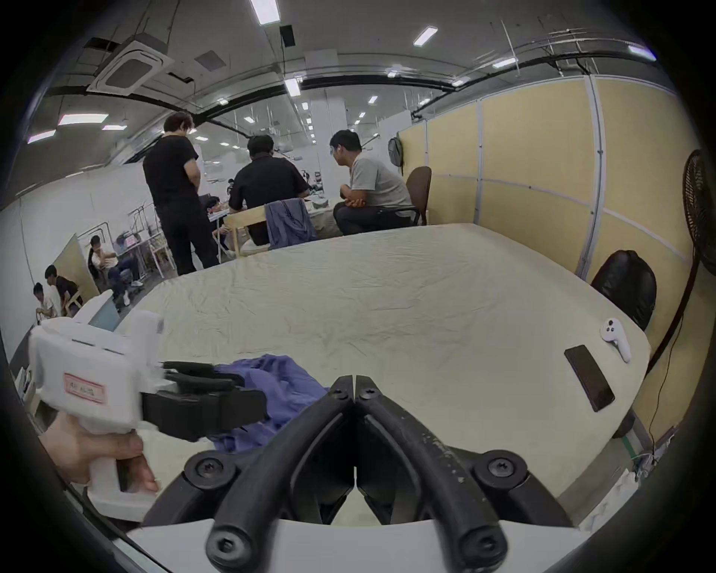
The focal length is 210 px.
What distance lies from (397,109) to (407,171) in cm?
578.9

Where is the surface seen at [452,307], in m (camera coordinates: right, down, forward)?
(0.233, 0.049, 0.487)

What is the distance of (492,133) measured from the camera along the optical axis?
1036 mm

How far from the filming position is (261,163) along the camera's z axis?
1.165m

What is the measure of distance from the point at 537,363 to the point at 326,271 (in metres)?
0.678

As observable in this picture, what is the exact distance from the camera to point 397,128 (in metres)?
2.716

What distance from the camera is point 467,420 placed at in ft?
0.831

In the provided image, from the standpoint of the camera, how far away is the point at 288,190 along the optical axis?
1.259 m

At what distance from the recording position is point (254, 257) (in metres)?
0.990

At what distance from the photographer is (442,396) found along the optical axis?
0.984ft

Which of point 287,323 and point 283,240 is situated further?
point 283,240

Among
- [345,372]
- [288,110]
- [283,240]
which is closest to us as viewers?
[345,372]

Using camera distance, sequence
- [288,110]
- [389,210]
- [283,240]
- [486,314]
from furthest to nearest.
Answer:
[288,110], [389,210], [283,240], [486,314]

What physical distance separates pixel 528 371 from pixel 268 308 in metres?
0.660

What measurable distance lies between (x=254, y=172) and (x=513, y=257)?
150.4cm

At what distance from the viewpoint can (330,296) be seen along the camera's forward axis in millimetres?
597

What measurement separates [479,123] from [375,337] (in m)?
1.756

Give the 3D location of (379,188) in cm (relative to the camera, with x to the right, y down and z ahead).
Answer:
(13.8, -64.7, 129.1)

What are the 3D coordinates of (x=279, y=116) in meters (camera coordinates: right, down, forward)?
(-2.712, -5.854, 5.410)

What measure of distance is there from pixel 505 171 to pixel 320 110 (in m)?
6.095

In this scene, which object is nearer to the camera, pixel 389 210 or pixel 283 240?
pixel 283 240

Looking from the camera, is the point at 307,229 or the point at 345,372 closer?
the point at 345,372

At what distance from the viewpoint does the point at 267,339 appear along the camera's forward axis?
1.541 feet
